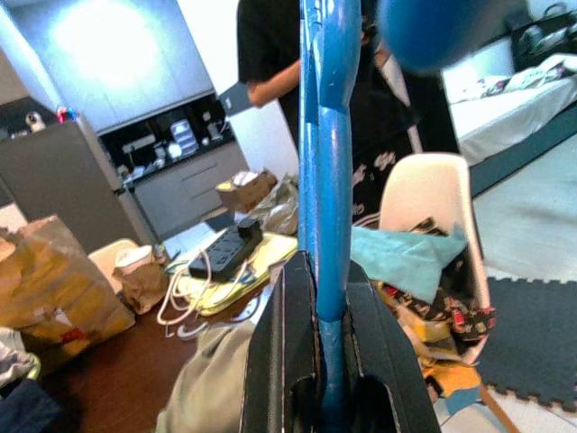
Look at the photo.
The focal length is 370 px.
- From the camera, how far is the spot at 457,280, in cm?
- approximately 78.9 cm
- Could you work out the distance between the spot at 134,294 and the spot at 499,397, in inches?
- approximately 41.5 in
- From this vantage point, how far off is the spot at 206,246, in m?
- approximately 1.070 m
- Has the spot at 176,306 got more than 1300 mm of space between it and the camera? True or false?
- false
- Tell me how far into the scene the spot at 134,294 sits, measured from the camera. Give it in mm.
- approximately 929 mm
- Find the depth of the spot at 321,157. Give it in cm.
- approximately 7.8 cm
